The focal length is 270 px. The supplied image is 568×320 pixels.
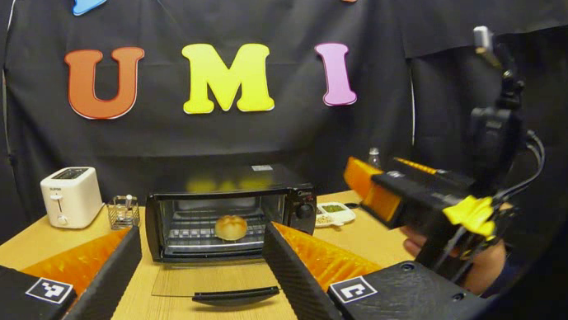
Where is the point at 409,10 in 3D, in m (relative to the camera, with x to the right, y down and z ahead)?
(0.632, -0.685, 0.912)

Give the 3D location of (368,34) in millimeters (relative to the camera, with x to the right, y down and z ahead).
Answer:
(399, -568, 974)

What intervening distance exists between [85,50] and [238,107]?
0.60 meters

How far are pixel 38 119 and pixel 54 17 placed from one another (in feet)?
1.48

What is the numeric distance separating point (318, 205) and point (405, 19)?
37.50 inches

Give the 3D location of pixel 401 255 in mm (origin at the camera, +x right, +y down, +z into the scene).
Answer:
(273, 243, 507)

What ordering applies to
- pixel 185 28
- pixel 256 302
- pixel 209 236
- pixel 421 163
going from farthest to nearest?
pixel 421 163, pixel 185 28, pixel 209 236, pixel 256 302

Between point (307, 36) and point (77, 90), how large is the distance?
88.2 centimetres

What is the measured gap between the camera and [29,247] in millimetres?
356

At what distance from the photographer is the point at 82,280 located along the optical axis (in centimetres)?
7.2

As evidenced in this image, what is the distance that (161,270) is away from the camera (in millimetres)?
441

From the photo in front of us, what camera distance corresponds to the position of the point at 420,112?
1.02 m

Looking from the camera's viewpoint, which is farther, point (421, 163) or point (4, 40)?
point (421, 163)

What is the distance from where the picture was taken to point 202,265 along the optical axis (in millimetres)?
485

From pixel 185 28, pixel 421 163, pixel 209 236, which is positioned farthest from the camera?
pixel 421 163

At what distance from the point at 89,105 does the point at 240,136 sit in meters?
0.54

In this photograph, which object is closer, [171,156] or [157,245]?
[157,245]

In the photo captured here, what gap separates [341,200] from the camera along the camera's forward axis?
85.4 cm

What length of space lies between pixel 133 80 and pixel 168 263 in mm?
663

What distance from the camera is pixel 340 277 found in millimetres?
100

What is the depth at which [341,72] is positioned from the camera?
3.190 ft

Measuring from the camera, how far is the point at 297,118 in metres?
0.94
